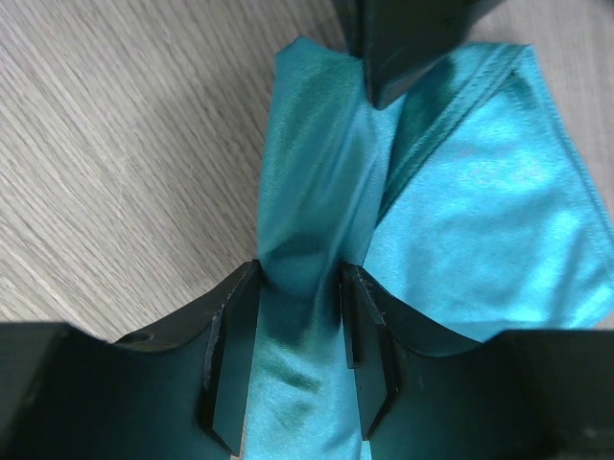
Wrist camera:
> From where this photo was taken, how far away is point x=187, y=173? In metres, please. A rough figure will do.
0.14 m
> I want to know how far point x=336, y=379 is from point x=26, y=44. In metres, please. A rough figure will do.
0.16 m
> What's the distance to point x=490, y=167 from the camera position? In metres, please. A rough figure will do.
0.16 m
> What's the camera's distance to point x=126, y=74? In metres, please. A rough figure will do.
0.12 m
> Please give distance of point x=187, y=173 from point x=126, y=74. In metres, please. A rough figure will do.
0.04 m
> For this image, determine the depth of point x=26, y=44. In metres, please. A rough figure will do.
0.11 m
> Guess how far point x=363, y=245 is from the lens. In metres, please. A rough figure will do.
0.15 m
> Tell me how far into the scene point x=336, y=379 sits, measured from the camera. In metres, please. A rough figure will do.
0.16 m
